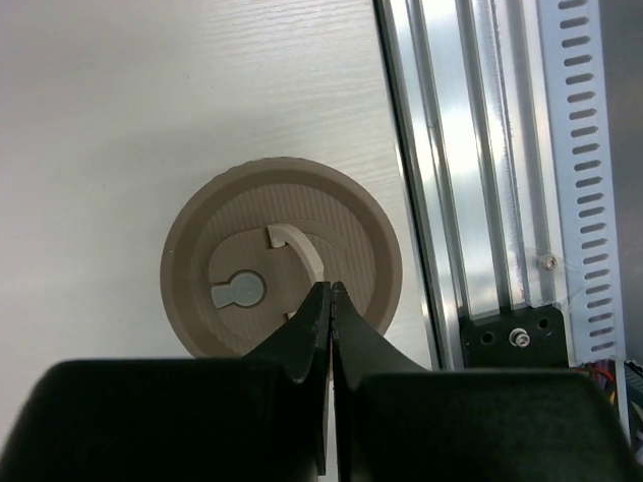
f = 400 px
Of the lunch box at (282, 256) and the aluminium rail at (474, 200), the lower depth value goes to the lunch box.
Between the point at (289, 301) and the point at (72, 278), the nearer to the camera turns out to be the point at (289, 301).
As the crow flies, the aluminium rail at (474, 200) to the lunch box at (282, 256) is 14.0 cm.
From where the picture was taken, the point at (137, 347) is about 25.2 cm away.
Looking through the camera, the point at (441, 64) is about 23.8 cm away.
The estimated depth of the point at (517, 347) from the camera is 26.9 cm.
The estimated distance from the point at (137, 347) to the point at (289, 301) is 12.4 cm.
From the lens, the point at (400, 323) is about 26.5 cm away.
